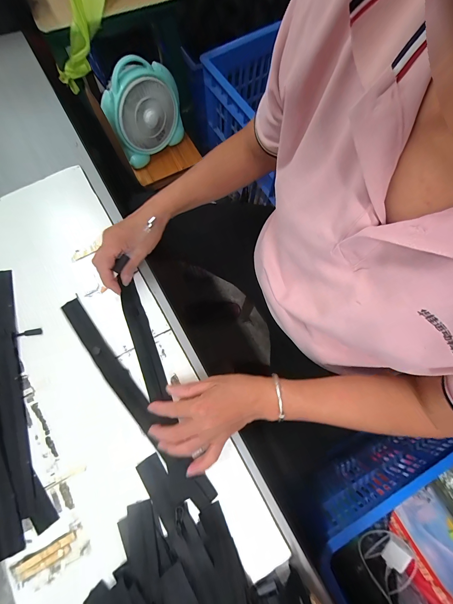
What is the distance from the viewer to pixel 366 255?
247 mm

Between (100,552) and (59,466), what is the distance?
11.7cm

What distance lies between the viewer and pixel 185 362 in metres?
0.403

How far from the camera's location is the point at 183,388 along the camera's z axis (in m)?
0.365

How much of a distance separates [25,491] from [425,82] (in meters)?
0.572

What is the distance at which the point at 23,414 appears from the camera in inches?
14.76

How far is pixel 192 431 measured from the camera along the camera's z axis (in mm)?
336

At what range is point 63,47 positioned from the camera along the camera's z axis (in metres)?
0.640

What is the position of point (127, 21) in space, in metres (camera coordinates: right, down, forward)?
(-0.233, -0.655, 0.624)

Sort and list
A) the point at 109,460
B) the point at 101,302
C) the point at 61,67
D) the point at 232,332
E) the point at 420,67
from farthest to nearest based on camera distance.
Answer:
the point at 232,332
the point at 61,67
the point at 101,302
the point at 109,460
the point at 420,67

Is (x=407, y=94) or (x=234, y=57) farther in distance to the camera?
(x=234, y=57)

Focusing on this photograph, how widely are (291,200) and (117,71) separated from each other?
2.200 feet

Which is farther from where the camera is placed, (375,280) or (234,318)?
(234,318)

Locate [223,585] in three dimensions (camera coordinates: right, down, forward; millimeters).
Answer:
(-4, 328, 308)

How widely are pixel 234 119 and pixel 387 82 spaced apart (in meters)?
0.846

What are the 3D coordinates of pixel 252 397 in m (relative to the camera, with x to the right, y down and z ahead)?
(0.034, 0.124, 0.346)

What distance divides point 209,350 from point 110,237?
2.549 feet

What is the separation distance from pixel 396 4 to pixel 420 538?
0.927 meters

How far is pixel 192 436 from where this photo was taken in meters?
0.336

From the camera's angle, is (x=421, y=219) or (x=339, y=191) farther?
(x=339, y=191)

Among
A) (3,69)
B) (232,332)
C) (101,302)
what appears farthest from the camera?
(232,332)

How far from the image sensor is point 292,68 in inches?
9.04

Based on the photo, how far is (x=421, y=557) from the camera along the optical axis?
1.979 ft
